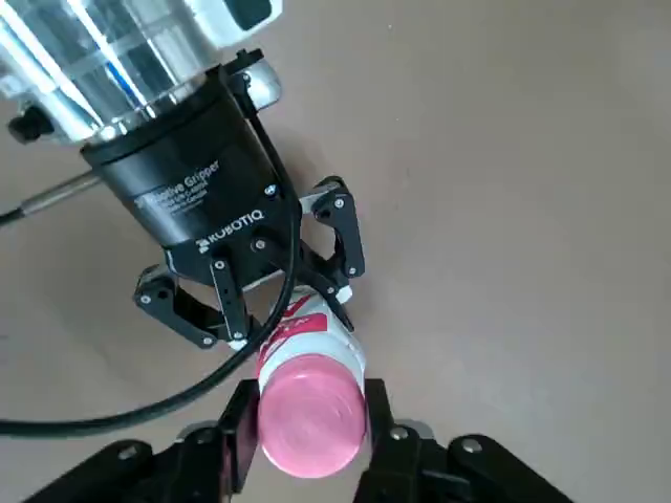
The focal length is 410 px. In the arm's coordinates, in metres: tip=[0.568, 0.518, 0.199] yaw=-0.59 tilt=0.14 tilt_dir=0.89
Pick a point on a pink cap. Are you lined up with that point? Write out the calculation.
Pink cap: at (308, 414)
Where the gripper would land: (314, 395)
Error right in the picture ≈ -0.001 m
Error up in the picture ≈ 0.002 m
Picture right, in the arm's axes = (cos(yaw), sin(yaw)) = (cos(-0.59), sin(-0.59)) = (0.831, -0.556)
Picture up, in the arm's axes = (-sin(yaw), cos(yaw)) = (0.556, 0.831)
Move = error right · picture right + error up · picture up = -0.001 · (0.831, -0.556) + 0.002 · (0.556, 0.831) = (0.000, 0.002) m
New position = tip + move = (0.568, 0.518) + (0.000, 0.002) = (0.568, 0.520) m
Length of the move = √(0.000² + 0.002²) = 0.002 m
Lined up (within 0.02 m)? 0.002 < 0.02, so yes
